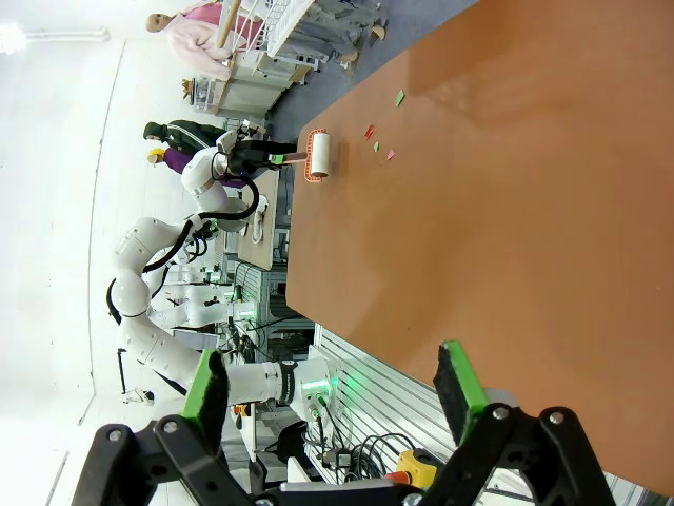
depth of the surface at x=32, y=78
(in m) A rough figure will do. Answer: 2.47 m
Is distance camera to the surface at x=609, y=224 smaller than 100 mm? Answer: no
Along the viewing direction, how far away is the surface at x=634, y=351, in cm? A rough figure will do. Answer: 28 cm
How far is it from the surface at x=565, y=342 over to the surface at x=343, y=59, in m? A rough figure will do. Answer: 2.53 m
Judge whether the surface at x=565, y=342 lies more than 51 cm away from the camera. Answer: no
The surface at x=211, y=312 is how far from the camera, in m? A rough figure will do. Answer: 2.34 m
